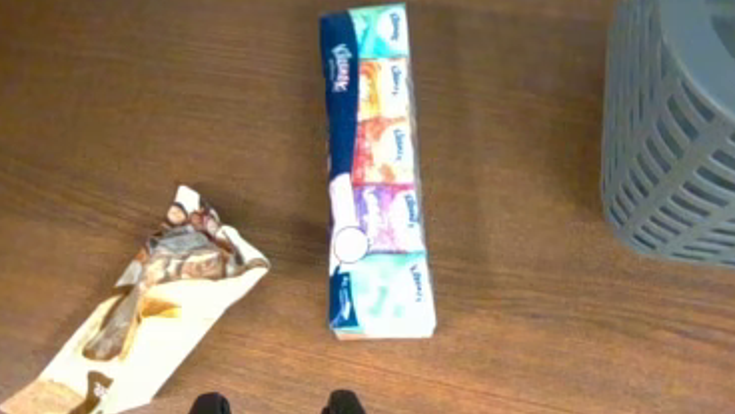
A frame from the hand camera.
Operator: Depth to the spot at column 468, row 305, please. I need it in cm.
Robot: That's 50.7 centimeters.
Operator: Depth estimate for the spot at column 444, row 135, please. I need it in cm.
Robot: Maybe 55.7 centimeters.
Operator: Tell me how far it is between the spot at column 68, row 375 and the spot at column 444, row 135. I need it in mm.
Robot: Close to 355 millimeters.
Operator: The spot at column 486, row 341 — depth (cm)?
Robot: Roughly 49.7 centimeters.
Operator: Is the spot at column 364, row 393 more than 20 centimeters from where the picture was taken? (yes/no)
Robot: Yes.
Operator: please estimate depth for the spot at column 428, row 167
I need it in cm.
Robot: 54.8 centimeters, roughly.
